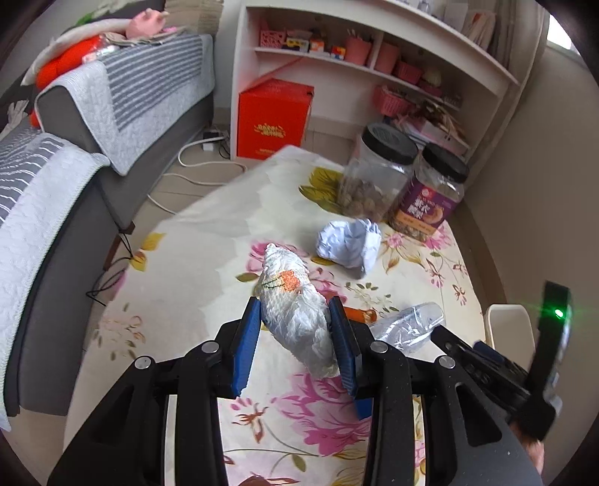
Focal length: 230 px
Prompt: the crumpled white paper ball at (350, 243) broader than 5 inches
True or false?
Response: false

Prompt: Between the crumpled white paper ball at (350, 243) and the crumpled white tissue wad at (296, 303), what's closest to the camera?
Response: crumpled white tissue wad

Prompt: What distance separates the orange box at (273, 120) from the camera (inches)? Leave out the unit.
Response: 29.9

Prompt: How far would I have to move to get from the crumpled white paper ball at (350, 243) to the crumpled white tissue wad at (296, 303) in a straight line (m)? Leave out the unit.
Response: 0.231

